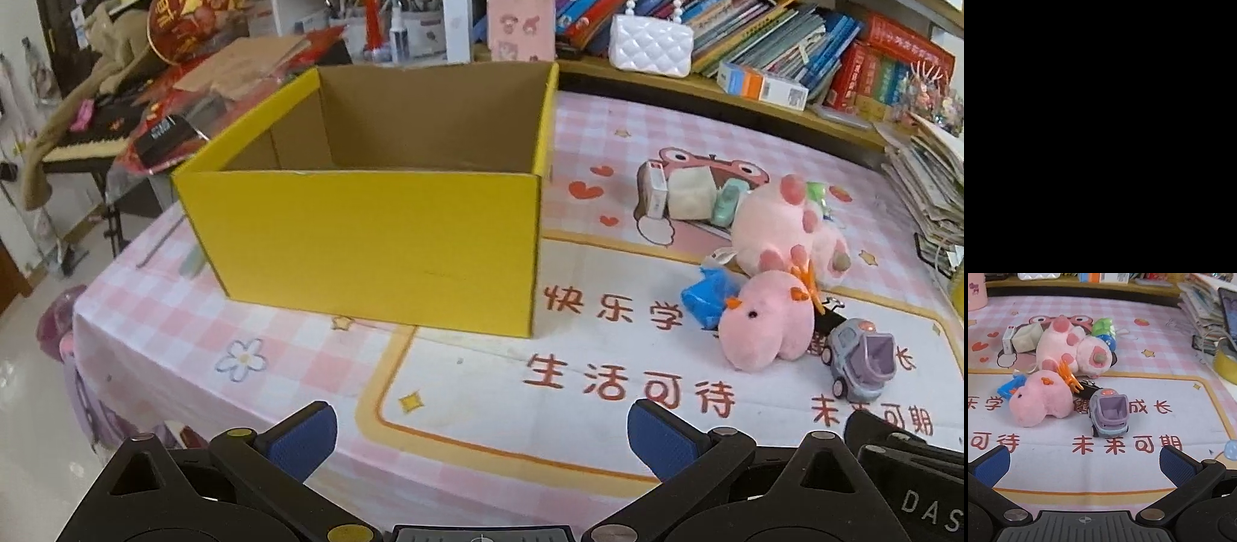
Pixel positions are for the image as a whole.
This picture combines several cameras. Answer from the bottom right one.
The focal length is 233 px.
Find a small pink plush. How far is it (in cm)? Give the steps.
Location: (1037, 403)
Edge pixels: (1009, 405), (1070, 389)
Apparent size = √((1070 - 1009)² + (405 - 389)²) = 63 px
True size ≈ 7.4 cm
Depth = focal length · true size / apparent size = 233 · 7.4 / 63 = 27.4 cm
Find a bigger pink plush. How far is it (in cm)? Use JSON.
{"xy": [1073, 350], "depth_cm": 30.8}
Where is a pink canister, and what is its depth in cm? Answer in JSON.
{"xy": [969, 278], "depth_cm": 48.4}
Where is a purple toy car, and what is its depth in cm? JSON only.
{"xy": [1110, 414], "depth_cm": 26.5}
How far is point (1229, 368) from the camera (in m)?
0.36
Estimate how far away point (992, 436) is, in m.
0.26
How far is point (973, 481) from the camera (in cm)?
7.1
